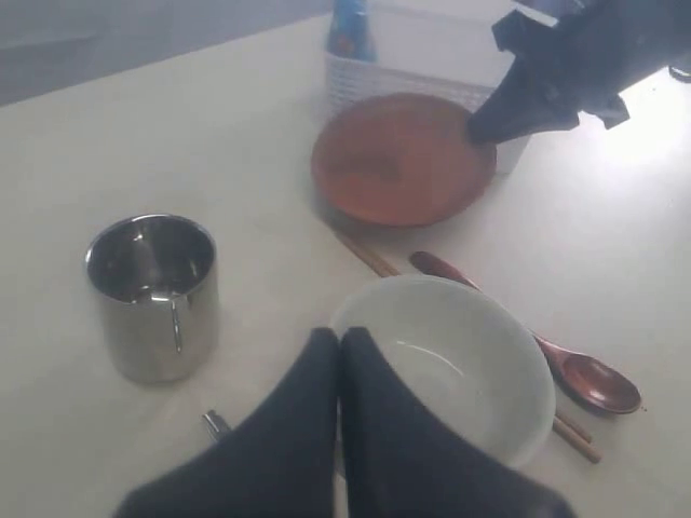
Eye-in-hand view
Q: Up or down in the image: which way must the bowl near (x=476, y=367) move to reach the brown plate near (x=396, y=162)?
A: up
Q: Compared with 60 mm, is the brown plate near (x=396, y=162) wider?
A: yep
